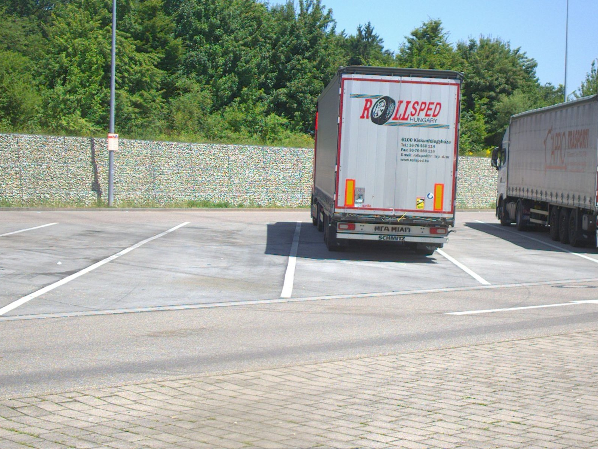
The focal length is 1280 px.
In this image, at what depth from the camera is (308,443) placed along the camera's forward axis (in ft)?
23.6

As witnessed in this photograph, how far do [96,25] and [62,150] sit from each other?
296 inches

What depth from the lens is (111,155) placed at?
4884 cm

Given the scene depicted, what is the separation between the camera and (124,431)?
747 centimetres

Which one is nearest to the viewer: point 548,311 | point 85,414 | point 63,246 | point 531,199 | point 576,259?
point 85,414

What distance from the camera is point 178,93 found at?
55807mm

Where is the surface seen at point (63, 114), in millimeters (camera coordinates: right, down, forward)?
(-9223, -4271, 50240)

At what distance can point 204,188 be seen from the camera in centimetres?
5174

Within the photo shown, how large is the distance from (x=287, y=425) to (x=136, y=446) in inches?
43.8

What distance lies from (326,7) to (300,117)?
18.6 ft

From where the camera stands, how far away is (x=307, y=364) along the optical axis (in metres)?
10.3

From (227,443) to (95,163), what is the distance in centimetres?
4177

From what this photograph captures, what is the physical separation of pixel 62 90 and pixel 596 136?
78.9ft

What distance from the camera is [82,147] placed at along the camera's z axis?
47.9m

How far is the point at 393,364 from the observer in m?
10.3

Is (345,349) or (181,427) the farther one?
(345,349)

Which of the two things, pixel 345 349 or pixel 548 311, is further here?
pixel 548 311

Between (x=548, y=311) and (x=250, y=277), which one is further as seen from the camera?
(x=250, y=277)

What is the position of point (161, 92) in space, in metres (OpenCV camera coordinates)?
(-5.70, -5.42, 53.24)

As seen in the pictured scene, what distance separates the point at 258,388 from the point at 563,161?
2988 cm

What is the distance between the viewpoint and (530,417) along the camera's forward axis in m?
8.16

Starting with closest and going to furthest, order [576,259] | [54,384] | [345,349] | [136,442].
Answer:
[136,442]
[54,384]
[345,349]
[576,259]

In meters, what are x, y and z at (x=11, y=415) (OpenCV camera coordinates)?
(-1.75, 1.15, 7.80)
